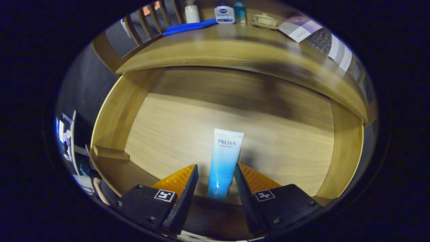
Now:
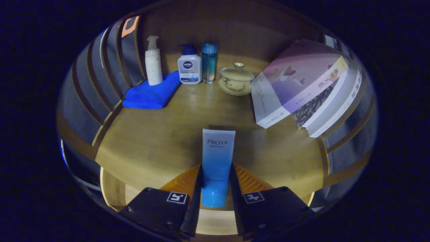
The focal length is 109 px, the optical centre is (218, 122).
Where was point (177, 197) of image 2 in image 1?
on the gripper
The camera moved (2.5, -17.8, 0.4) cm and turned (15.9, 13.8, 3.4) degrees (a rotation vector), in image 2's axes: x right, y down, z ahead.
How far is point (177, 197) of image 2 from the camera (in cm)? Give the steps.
In image 1: it moves with the camera, so can't triangulate
Estimated depth ≈ 5.8 cm
